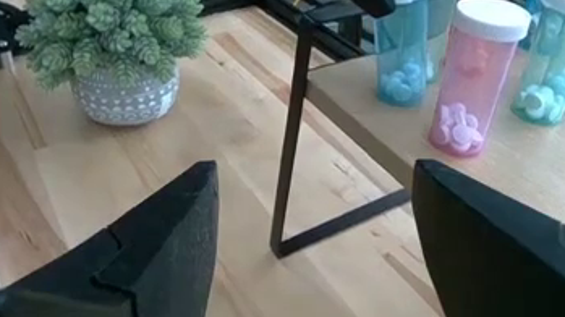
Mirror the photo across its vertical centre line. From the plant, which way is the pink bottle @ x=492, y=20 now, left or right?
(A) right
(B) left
B

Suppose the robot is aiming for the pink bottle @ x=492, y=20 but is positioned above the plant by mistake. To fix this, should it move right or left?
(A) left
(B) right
B

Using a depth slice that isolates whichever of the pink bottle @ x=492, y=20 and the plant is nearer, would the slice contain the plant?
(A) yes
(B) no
B

